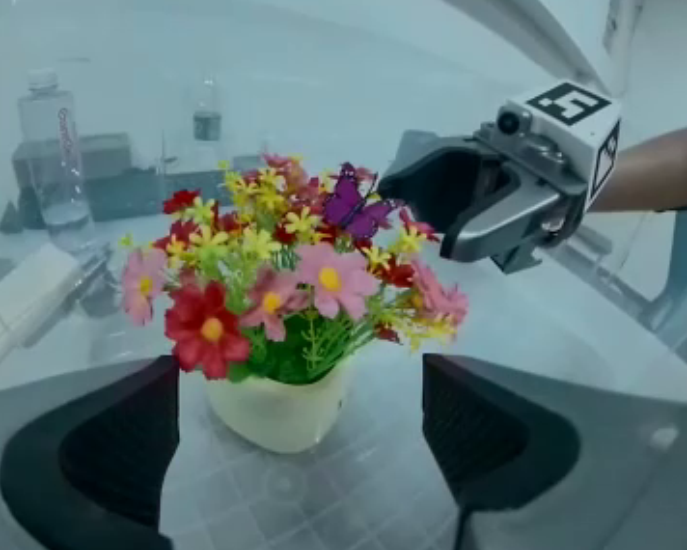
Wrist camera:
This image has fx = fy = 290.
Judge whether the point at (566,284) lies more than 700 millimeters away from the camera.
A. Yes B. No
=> B.
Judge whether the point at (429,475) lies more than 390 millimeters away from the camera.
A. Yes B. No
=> B.
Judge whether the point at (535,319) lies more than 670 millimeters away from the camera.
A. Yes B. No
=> B.
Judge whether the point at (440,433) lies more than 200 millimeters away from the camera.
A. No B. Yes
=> A.
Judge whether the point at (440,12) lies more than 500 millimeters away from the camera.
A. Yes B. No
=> A.
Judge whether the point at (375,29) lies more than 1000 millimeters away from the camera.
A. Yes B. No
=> B.
